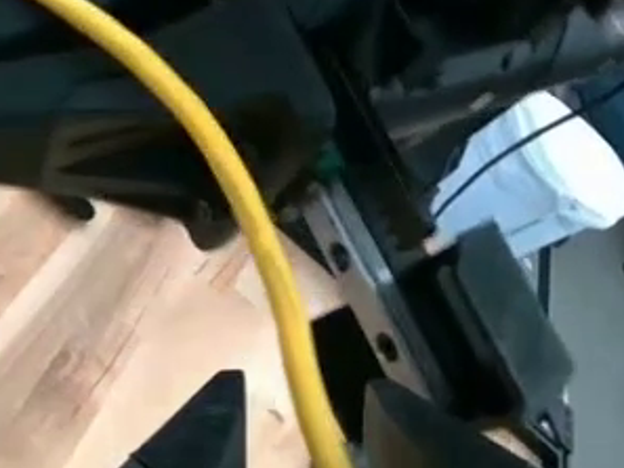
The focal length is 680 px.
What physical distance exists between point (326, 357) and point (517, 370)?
0.165ft

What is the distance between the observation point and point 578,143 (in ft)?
5.93

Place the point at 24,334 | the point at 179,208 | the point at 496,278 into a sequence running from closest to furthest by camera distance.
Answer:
the point at 496,278, the point at 179,208, the point at 24,334

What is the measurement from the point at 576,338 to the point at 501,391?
9.015ft

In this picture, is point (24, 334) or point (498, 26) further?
point (24, 334)

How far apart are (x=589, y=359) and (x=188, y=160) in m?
2.77

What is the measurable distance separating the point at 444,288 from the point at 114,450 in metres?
0.36

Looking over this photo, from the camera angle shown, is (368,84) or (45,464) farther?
(45,464)

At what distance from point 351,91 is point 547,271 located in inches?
111.24

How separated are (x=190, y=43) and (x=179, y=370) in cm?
40.0

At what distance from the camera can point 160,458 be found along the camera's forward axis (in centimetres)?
7.2

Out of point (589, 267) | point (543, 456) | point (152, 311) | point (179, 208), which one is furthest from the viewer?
point (589, 267)

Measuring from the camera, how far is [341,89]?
126mm

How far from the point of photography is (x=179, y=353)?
0.50 metres

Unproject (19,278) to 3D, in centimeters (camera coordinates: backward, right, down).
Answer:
(-43.8, -19.6, 3.0)

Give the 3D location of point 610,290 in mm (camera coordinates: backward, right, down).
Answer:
(-3096, 1294, 256)

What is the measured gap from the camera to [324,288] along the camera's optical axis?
2.093 feet

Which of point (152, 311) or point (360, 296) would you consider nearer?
point (360, 296)

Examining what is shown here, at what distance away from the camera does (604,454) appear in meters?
2.39

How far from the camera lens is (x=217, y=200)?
5.70 inches

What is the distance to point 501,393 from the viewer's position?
122mm

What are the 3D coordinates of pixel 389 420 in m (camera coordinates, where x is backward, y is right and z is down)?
(-0.090, 0.010, 0.025)

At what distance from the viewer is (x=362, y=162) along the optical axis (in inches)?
5.07
